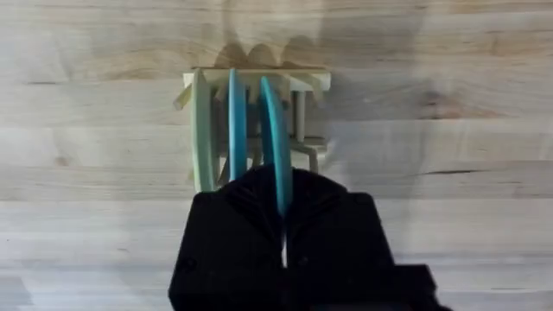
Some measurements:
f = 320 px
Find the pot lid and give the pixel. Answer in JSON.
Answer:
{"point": null}
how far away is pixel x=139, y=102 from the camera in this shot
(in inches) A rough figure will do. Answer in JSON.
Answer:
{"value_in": 12}
